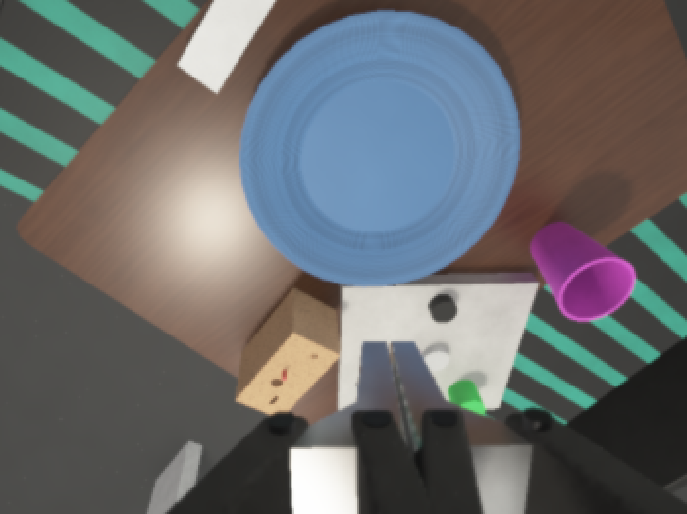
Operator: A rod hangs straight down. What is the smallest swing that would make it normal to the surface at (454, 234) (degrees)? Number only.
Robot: 26
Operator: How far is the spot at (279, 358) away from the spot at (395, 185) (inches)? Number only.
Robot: 7.5
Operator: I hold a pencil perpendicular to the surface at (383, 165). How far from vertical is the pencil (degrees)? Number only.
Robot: 0
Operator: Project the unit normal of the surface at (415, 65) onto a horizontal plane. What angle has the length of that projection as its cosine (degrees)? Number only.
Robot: 69
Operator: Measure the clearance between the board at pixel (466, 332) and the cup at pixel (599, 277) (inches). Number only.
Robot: 0.5
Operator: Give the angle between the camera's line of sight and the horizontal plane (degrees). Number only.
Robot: 59
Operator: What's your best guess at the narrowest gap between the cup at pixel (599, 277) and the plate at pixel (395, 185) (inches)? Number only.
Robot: 2.4
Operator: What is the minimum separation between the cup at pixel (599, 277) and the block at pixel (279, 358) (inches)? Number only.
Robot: 7.9
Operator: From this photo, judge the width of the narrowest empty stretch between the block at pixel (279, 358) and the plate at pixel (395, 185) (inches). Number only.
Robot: 1.4
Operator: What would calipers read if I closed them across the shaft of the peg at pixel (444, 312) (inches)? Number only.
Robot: 1.1
